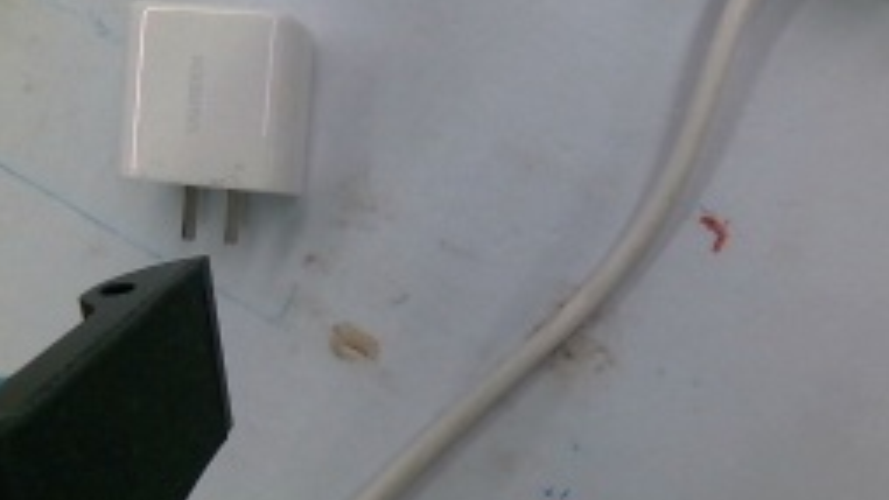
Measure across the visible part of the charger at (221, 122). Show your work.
True size: about 4.8 cm
Edge pixels: (128, 116), (310, 129)
Apparent size = sqrt((310 - 128)^2 + (129 - 116)^2) = 182 px
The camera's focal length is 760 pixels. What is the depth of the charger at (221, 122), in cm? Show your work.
Depth = focal length * true size / apparent size = 760 * 4.8 / 182 = 20.0 cm
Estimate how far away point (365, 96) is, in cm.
22.8
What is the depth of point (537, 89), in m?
0.224
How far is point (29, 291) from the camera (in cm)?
23.9
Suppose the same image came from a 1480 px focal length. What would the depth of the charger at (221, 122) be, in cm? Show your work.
Depth = focal length * true size / apparent size = 1480 * 4.8 / 182 = 39.0 cm
